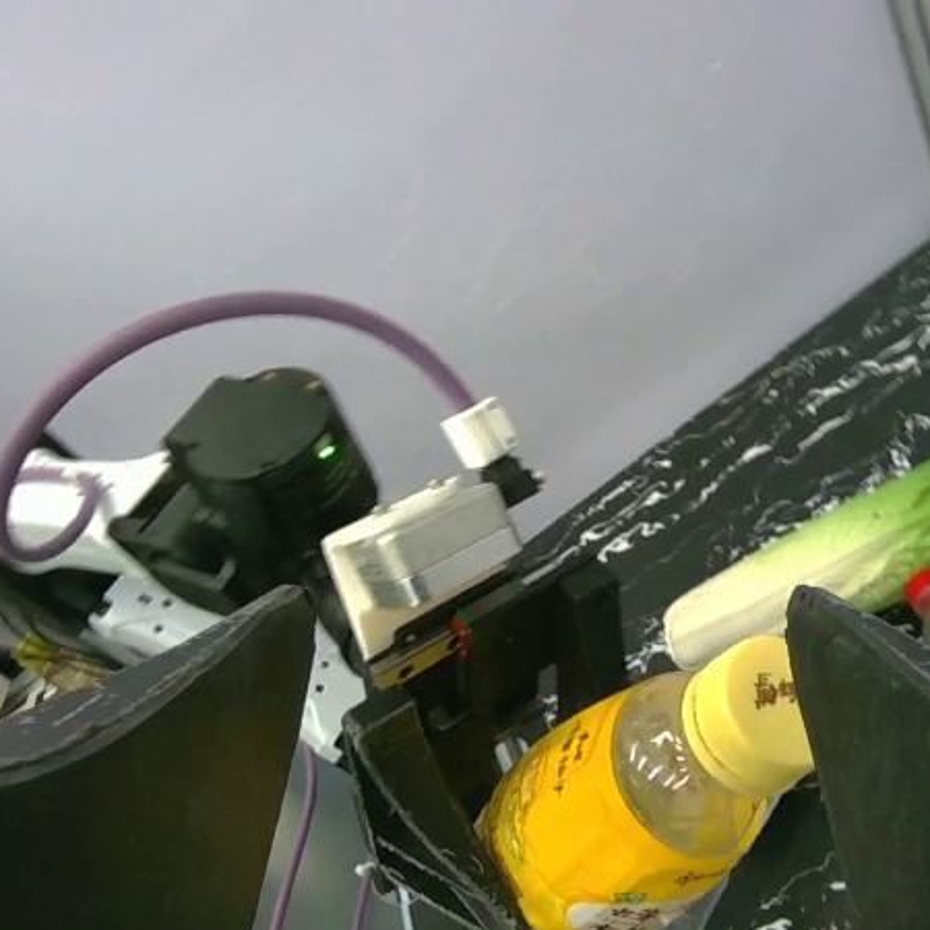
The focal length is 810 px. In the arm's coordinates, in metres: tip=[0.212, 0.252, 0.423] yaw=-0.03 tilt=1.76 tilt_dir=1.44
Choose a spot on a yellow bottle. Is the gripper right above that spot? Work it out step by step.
Yellow bottle: at (635, 804)
Spot straight below the gripper: (703, 789)
Gap right in the picture ~ -0.018 m
Gap up in the picture ~ 0.004 m
Picture right, in the arm's axes = (cos(yaw), sin(yaw)) = (cos(-0.03), sin(-0.03)) = (1.000, -0.030)
Picture up, in the arm's axes = (-sin(yaw), cos(yaw)) = (0.030, 1.000)
Move = gap right * picture right + gap up * picture up = -0.018 * (1.000, -0.030) + 0.004 * (0.030, 1.000) = (-0.018, 0.005) m
Goal = tip + move = (0.212, 0.252) + (-0.018, 0.005) = (0.194, 0.257) m
Length of the move = sqrt((-0.018)**2 + 0.005**2) = 0.019 m
Lined up (within 0.02 m)? 0.019 < 0.02, so yes
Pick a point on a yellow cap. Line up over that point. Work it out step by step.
Yellow cap: at (742, 718)
Spot straight below the gripper: (703, 789)
Gap right in the picture ~ 0.019 m
Gap up in the picture ~ -0.002 m
Picture right, in the arm's axes = (cos(yaw), sin(yaw)) = (cos(-0.03), sin(-0.03)) = (1.000, -0.030)
Picture up, in the arm's axes = (-sin(yaw), cos(yaw)) = (0.030, 1.000)
Move = gap right * picture right + gap up * picture up = 0.019 * (1.000, -0.030) + (-0.002) * (0.030, 1.000) = (0.019, -0.003) m
Goal = tip + move = (0.212, 0.252) + (0.019, -0.003) = (0.231, 0.249) m
Length of the move = sqrt(0.019**2 + (-0.003)**2) = 0.019 m
Lined up already (within 0.02 m)? 0.019 < 0.02, so yes
